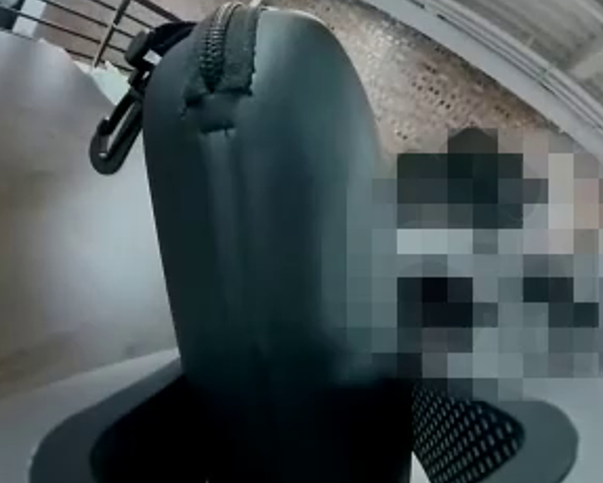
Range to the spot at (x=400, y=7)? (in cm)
roughly 273.4 centimetres

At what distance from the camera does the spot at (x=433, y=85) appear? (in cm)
roughly 288.4 centimetres

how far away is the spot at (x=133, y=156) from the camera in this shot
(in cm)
roughly 50.8 centimetres

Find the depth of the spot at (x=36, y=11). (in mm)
roughly 3761 millimetres

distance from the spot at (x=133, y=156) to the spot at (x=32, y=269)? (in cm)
roughly 32.4 centimetres

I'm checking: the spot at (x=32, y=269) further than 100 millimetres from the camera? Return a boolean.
true

